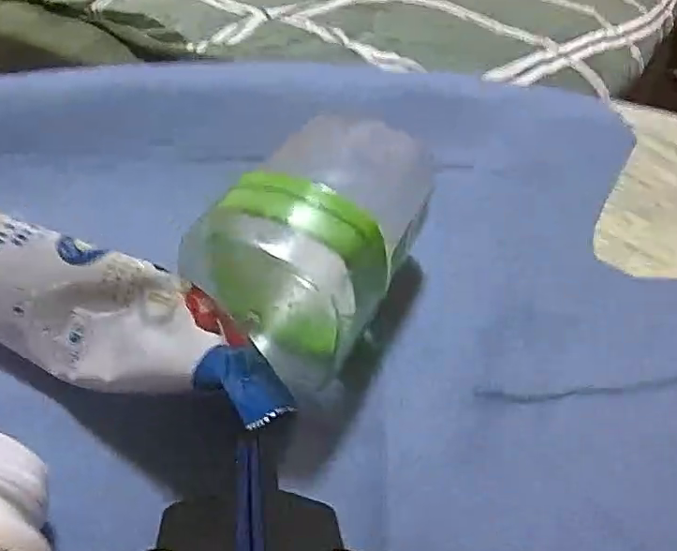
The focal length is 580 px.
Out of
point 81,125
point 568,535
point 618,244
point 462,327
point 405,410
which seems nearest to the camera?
point 568,535

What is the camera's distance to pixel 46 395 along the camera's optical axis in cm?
15.0

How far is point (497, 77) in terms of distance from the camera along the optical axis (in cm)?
70.0

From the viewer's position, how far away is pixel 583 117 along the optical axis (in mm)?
242

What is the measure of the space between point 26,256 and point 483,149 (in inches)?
6.92

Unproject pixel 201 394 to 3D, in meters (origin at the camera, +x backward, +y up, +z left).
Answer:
(-0.155, -0.033, 0.038)

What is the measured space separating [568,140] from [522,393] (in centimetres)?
12.7

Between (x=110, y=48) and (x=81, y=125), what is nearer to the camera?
(x=81, y=125)

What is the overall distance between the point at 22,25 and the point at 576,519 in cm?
125.3

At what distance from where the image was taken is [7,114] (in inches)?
9.10

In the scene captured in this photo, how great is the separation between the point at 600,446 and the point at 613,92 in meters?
0.838

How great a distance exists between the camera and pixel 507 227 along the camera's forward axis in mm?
205

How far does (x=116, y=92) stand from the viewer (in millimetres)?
235

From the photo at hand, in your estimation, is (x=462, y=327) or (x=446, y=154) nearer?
(x=462, y=327)

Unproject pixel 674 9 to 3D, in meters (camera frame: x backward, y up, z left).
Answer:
(-1.328, 0.763, -1.001)

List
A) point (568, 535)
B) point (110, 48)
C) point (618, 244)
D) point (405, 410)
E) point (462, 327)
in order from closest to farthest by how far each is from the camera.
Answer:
point (568, 535), point (405, 410), point (462, 327), point (618, 244), point (110, 48)

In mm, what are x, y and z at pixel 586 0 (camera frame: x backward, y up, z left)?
(-1068, 592, -559)

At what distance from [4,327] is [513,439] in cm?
15.4

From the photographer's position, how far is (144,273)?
14.4 cm

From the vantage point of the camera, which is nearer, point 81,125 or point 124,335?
point 124,335

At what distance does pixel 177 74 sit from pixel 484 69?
575mm

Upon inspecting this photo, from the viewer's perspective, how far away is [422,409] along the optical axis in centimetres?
15.5

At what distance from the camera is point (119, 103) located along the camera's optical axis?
233mm
